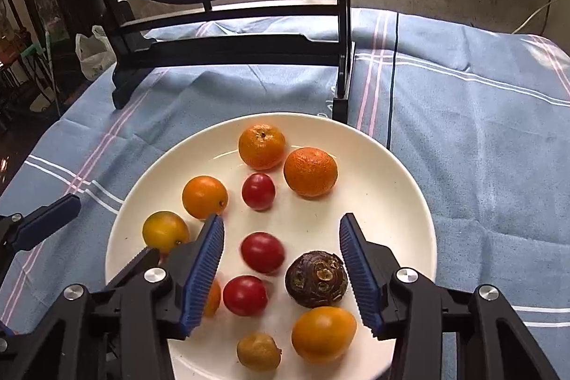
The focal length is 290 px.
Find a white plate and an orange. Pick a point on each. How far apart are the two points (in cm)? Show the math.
White plate: pixel (375, 186), depth ≈ 22.9 cm
Orange: pixel (310, 169), depth ≈ 22.5 cm
Difference in the image plane ≈ 5.7 cm
Depth difference = 22.9 - 22.5 = 0.4 cm
Total distance = √(difference in the image plane² + depth difference²) = √(5.7² + 0.4²) = 5.7 cm
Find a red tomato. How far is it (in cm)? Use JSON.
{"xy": [245, 296], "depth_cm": 16.9}
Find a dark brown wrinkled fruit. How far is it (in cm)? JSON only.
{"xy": [316, 277], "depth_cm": 17.3}
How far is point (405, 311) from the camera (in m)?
0.063
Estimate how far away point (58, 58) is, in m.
1.265
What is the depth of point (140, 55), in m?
0.411
